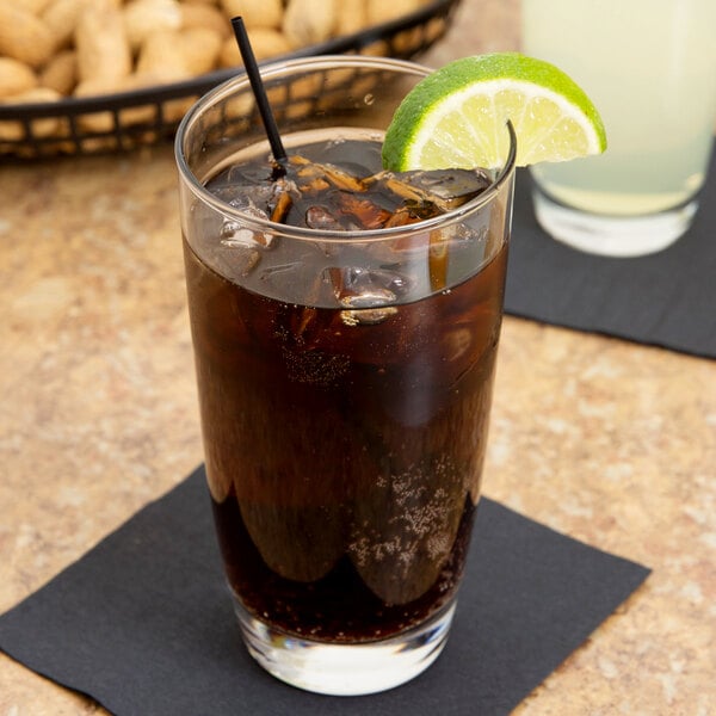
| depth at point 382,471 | 0.485 m |
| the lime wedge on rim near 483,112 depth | 0.473 m |
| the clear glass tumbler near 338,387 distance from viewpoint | 0.468 m |
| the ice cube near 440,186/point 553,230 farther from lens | point 553,230 |
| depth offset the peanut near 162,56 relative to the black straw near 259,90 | 0.239 m |
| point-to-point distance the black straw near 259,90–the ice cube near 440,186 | 0.048 m |
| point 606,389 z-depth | 0.629 m |
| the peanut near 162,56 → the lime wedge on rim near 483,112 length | 0.267 m |
